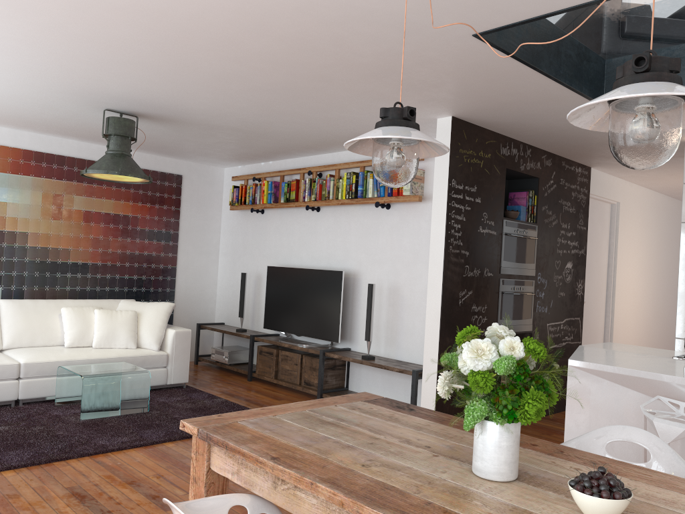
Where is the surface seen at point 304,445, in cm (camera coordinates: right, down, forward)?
(-12, 61, 191)

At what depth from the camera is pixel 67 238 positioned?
6.42 meters

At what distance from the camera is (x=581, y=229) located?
6099mm

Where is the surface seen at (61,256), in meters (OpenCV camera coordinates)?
(-3.02, 0.00, 6.38)

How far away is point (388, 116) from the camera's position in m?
2.06

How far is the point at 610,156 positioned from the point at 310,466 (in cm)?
497

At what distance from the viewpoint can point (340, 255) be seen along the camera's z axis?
609 centimetres

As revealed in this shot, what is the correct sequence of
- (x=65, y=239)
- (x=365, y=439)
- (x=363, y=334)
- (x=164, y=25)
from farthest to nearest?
(x=65, y=239) > (x=363, y=334) > (x=164, y=25) > (x=365, y=439)

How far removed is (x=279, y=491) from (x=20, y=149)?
559 centimetres

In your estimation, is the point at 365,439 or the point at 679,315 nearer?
the point at 365,439

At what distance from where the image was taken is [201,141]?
19.9 ft

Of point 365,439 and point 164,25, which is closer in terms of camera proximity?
point 365,439

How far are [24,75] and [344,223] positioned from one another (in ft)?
10.2

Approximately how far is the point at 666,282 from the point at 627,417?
5586mm

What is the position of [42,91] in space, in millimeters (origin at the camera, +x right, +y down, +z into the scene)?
(-2279, -1257, 4505)

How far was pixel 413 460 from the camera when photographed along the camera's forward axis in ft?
6.00

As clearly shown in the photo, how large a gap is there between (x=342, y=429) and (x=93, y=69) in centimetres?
302

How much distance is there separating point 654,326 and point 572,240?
2.65m

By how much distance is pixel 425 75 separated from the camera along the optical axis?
3620 millimetres

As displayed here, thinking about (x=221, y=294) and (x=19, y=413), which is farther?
(x=221, y=294)

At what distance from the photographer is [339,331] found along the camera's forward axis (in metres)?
5.77

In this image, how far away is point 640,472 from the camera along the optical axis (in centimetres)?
185

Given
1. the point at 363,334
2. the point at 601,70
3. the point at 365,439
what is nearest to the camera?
the point at 365,439
